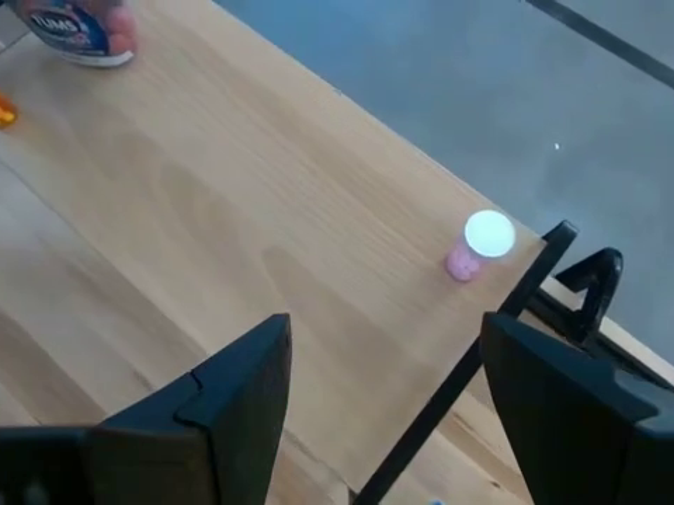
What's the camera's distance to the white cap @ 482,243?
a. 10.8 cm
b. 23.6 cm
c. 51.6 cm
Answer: b
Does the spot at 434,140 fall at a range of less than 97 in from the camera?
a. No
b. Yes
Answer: b
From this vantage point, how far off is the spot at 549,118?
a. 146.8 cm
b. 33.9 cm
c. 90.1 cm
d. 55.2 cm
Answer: a
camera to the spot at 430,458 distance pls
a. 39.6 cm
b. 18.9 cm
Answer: a
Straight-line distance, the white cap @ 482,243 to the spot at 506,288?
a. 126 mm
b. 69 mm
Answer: b
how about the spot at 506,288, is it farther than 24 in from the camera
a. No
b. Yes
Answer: a
